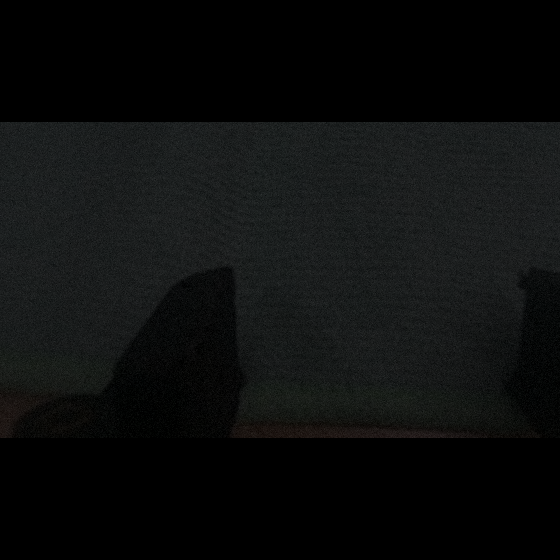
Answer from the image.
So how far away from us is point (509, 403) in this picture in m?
0.103 m
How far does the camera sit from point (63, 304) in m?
0.119 m
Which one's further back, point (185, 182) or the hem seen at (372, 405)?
point (185, 182)
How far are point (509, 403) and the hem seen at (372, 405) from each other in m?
0.026 m
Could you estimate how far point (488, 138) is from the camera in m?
0.126 m
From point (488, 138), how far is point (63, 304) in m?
0.099 m
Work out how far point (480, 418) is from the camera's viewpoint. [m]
0.102 m
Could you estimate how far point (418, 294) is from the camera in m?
0.113 m
